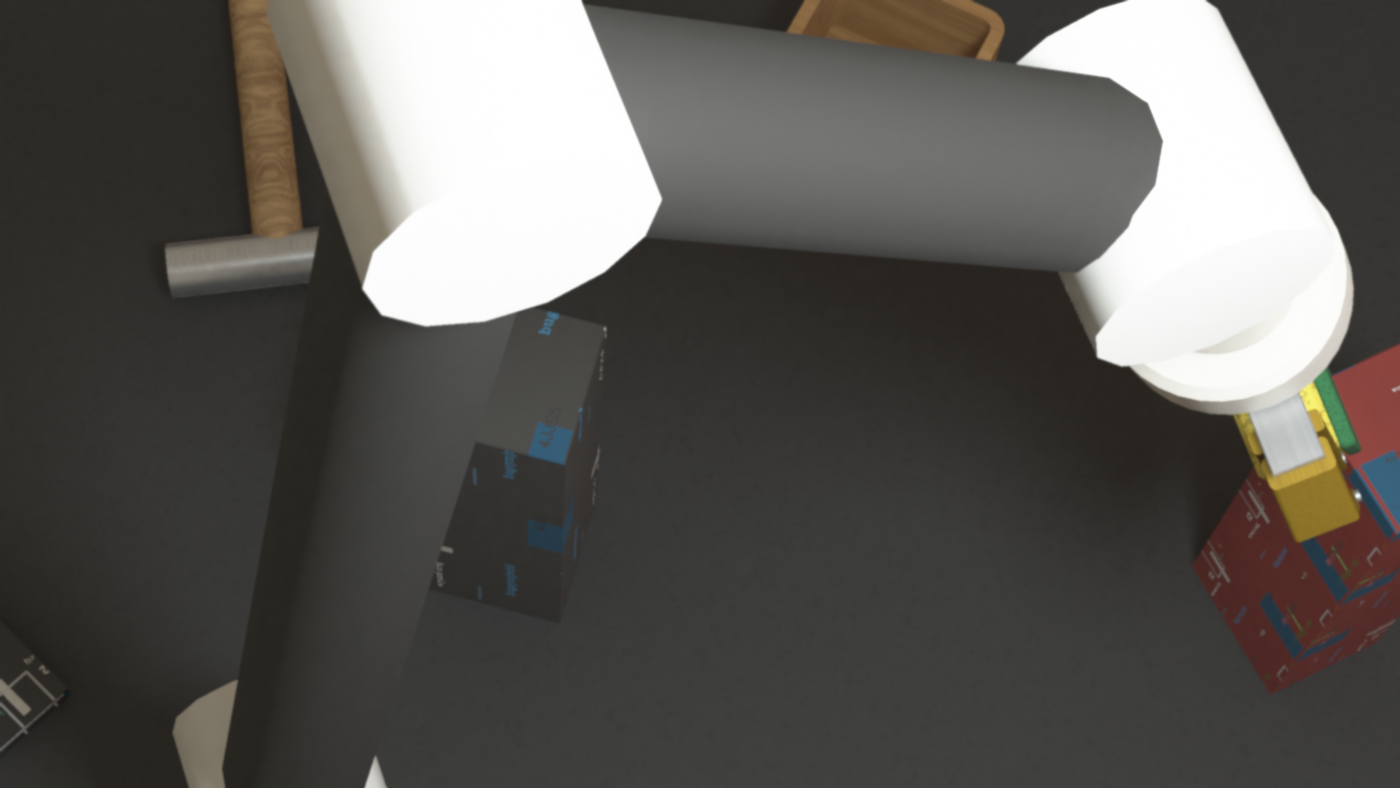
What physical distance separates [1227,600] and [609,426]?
1.024 feet

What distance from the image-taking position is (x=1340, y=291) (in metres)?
0.904

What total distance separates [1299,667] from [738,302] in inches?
13.02

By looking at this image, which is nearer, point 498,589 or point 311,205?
point 498,589

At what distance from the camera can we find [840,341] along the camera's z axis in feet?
4.476

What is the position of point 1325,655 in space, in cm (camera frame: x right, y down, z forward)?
(29.5, 12.3, 127.5)

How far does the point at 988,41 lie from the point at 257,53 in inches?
14.69

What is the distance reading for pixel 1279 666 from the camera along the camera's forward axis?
1274 millimetres

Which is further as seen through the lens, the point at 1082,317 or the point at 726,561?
the point at 726,561

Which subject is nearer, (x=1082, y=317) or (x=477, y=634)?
(x=1082, y=317)

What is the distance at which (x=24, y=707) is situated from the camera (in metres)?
1.249

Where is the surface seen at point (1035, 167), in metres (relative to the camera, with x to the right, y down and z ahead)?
(0.091, -0.061, 0.730)

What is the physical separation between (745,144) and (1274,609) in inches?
25.59

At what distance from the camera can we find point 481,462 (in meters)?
1.138

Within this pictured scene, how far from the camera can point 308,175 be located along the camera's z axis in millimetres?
1386

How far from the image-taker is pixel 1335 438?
39.91 inches

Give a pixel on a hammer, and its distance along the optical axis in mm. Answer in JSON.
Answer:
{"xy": [267, 179], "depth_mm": 1355}

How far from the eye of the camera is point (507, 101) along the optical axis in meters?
0.623
